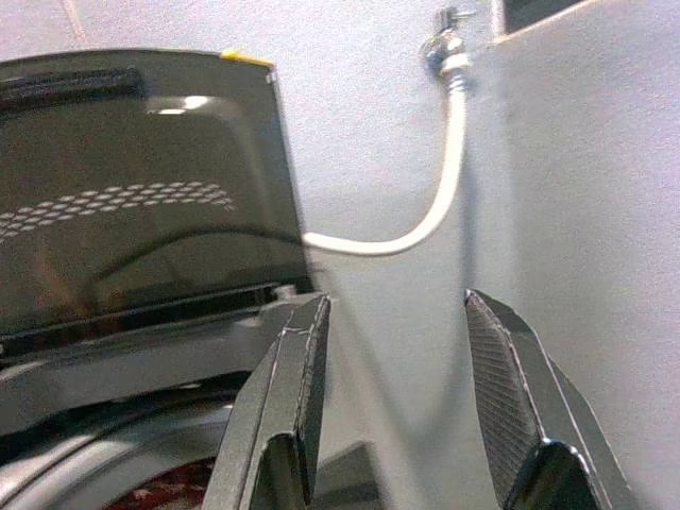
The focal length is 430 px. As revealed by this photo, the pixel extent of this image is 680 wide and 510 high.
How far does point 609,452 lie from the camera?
0.066 meters

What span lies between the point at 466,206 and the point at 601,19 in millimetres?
288

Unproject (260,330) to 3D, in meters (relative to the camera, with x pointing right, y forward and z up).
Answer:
(-0.086, 0.450, -0.080)

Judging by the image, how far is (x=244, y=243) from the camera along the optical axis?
466mm

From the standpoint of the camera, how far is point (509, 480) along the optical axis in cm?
7.7

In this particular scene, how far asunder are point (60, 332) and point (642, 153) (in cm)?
62.9

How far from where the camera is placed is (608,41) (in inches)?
17.74

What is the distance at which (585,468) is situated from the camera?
0.205ft

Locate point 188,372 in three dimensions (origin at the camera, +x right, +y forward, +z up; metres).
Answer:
(-0.164, 0.456, -0.126)

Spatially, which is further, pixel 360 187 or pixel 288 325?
pixel 360 187

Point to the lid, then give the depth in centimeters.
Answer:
[138, 235], 45.6 centimeters

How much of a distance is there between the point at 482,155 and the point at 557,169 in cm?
11.8

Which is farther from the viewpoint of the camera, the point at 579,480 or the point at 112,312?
the point at 112,312

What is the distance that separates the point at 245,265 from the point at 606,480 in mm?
435

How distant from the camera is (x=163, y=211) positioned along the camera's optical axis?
1.480 ft

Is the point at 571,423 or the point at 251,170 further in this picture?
the point at 251,170

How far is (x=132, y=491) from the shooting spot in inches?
18.99

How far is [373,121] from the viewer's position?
0.613 m
